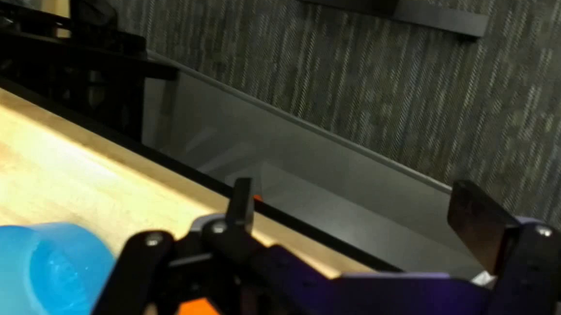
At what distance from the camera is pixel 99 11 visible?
122.7 centimetres

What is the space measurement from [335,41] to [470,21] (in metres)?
0.414

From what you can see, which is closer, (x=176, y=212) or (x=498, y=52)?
(x=176, y=212)

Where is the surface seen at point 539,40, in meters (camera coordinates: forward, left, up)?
(1.042, -0.773, 0.349)

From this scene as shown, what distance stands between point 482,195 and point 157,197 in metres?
0.216

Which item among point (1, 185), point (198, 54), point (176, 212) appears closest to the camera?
point (176, 212)

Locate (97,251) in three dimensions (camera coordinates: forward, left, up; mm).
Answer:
(265, 135, -70)

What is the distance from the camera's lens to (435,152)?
3.772 feet

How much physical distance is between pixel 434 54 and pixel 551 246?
114.1cm

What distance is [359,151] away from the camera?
1.196m

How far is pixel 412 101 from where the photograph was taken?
114.7cm

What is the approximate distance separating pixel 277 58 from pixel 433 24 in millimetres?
507

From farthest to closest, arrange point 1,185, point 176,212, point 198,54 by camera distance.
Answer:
1. point 198,54
2. point 1,185
3. point 176,212

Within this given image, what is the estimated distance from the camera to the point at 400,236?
1.191 m

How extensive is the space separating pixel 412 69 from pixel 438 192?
41.0 cm

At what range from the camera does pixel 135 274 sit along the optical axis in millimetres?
92

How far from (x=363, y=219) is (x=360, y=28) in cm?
64.1

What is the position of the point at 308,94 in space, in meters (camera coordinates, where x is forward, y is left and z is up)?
(1.213, -0.096, 0.218)

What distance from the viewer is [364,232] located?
4.008 feet

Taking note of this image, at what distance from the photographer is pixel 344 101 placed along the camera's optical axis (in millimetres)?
1191

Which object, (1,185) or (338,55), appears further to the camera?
(338,55)

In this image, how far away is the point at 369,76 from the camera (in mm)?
1163

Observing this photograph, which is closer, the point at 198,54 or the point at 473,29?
the point at 473,29
